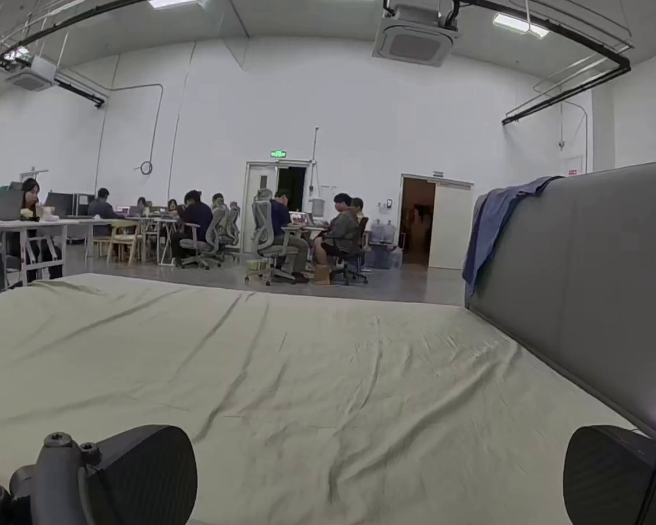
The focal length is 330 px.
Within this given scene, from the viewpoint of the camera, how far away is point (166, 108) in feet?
23.345

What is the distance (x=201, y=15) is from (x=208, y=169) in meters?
3.666

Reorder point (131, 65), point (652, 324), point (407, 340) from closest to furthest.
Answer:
point (652, 324) < point (407, 340) < point (131, 65)

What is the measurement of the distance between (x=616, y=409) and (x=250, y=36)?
9.041m

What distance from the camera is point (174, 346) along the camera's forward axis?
0.746 metres

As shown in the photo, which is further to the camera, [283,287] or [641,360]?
[283,287]

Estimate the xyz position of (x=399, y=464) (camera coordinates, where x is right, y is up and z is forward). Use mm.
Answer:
(90, -279, 389)

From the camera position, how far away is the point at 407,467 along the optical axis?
38.2cm

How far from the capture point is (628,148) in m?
4.833

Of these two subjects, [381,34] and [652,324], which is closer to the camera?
[652,324]

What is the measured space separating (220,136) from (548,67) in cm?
810.8

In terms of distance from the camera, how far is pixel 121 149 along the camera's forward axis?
23.820 feet

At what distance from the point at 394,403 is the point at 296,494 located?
0.920ft

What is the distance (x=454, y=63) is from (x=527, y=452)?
8591 millimetres

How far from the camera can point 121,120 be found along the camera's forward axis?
717.9cm

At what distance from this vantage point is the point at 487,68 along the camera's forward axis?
6607 millimetres

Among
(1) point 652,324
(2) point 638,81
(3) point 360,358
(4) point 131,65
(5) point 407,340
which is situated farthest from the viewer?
(4) point 131,65

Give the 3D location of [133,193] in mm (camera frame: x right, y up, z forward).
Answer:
(-4963, 1728, 7367)

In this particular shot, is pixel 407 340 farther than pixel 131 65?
No

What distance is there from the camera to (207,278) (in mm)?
4353

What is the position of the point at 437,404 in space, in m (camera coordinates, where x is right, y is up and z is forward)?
(0.197, -0.265, 0.548)

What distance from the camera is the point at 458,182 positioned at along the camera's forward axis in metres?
7.019

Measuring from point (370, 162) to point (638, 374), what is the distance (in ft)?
23.445
